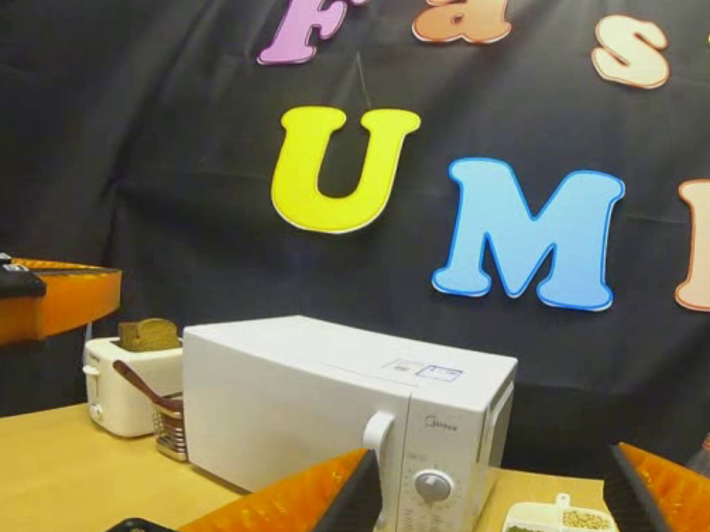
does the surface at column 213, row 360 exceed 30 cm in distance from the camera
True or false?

True

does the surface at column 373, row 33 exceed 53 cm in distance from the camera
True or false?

True

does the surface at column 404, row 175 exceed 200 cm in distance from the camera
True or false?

False

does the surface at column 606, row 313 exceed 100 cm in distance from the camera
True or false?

False

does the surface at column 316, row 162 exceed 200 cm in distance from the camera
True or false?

False

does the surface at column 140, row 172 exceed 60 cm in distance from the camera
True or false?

True

